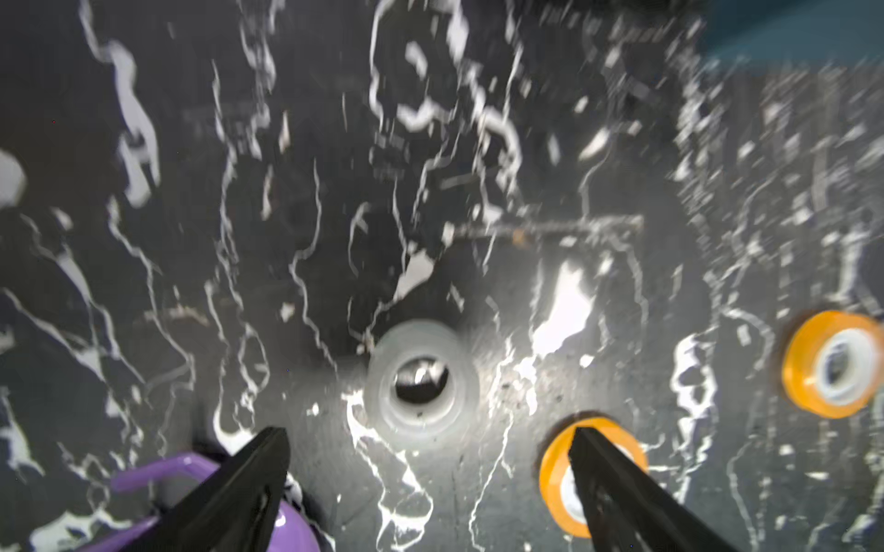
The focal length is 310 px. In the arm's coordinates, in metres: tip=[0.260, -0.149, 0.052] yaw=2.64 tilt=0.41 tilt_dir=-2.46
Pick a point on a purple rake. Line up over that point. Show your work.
Purple rake: at (157, 474)
Spot straight below the gripper: (416, 379)
Error right in the picture ≈ -0.105 m
Error up in the picture ≈ -0.029 m
Picture right, in the arm's axes = (cos(yaw), sin(yaw)) = (cos(2.64), sin(2.64)) = (-0.877, 0.481)
Picture up, in the arm's axes = (-sin(yaw), cos(yaw)) = (-0.481, -0.877)
Move = error right × picture right + error up × picture up = -0.105 × (-0.877, 0.481) + (-0.029) × (-0.481, -0.877) = (0.106, -0.025) m
Target = tip + move = (0.260, -0.149) + (0.106, -0.025) = (0.366, -0.174) m
Length of the move = √(0.106² + (-0.025)²) = 0.109 m
Lined up before moving (within 0.02 m)? 0.109 ≥ 0.02, so no
